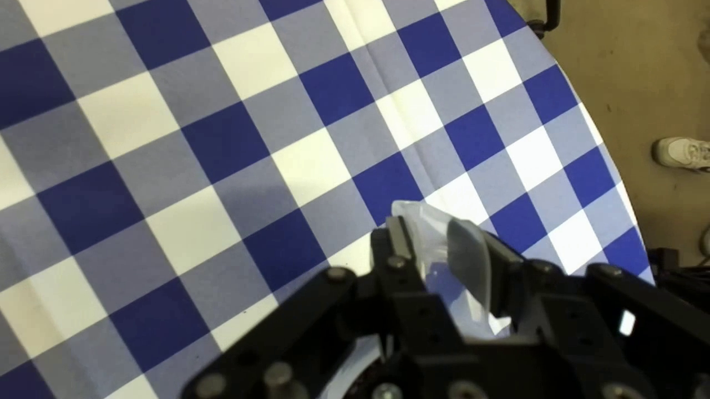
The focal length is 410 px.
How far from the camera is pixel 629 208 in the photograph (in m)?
0.377

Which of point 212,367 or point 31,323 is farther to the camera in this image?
point 31,323

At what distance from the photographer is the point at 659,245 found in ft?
4.900

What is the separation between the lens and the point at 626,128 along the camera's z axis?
148.4 cm

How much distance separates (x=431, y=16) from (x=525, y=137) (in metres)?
0.128

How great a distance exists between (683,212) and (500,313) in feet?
6.132

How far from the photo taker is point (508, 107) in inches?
13.58

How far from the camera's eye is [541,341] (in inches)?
3.52

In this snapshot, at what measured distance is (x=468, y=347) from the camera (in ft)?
0.298

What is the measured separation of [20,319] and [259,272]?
13.3 cm

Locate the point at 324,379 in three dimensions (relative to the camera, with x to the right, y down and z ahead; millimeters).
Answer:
(-8, 48, 110)

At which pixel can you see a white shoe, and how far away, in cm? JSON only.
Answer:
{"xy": [685, 153], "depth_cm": 148.5}

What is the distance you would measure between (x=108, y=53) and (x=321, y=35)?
141 millimetres

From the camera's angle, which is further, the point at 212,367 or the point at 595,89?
the point at 595,89

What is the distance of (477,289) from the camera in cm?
13.5

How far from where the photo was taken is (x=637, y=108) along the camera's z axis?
150.8 cm

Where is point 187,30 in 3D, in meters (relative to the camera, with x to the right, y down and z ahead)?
(-0.112, -0.114, 0.272)

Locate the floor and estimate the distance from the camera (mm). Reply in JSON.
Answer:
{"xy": [637, 66], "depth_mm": 1522}

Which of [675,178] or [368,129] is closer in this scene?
[368,129]
